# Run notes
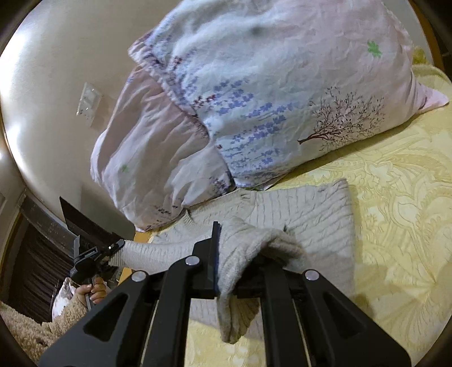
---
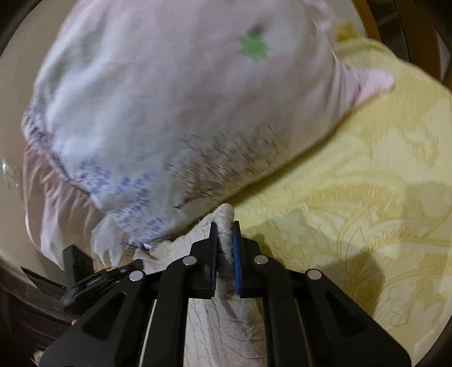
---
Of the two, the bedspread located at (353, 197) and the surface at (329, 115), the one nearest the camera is the bedspread located at (353, 197).
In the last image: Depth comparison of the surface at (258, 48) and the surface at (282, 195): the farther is the surface at (282, 195).
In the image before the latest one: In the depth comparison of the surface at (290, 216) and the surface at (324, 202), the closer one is the surface at (324, 202).
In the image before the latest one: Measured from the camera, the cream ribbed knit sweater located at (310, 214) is 206 mm away.
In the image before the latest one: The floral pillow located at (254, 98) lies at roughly 216 mm from the camera.
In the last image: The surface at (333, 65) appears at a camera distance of 137 mm.
